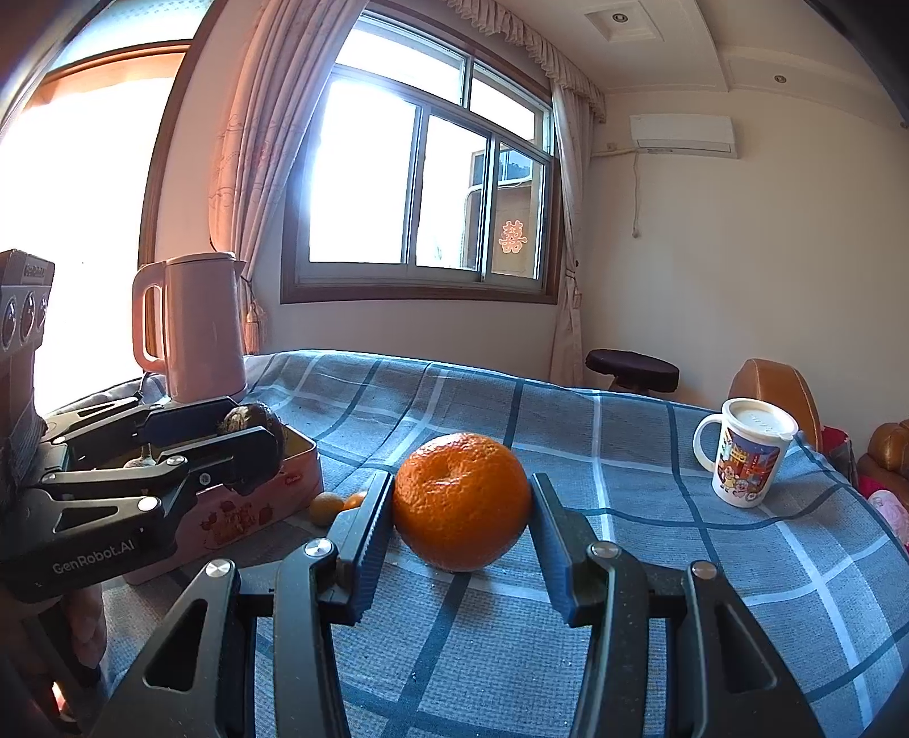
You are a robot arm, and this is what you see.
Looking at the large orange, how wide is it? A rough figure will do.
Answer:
4 cm
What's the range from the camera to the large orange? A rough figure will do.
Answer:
10 cm
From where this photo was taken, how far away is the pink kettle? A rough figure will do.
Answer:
40 cm
